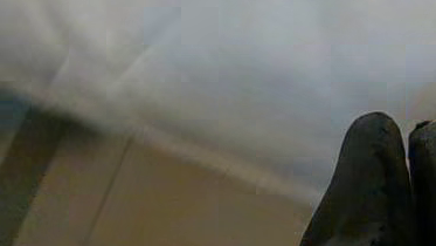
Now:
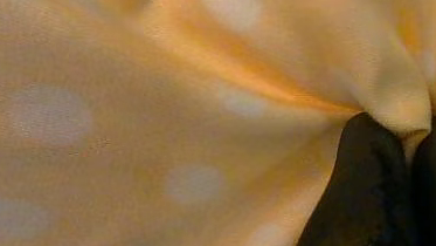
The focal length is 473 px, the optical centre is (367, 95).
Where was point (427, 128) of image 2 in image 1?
moved
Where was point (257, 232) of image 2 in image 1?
out of view
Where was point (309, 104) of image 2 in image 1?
out of view
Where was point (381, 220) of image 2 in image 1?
on the gripper
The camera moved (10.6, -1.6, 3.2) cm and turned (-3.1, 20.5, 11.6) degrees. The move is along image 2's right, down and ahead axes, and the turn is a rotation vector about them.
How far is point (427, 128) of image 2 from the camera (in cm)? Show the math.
In image 1: it moved, so can't triangulate
Depth by eye ≈ 8.6 cm
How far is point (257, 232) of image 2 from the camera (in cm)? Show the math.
In image 1: out of view, so can't triangulate
Depth by eye ≈ 10.0 cm
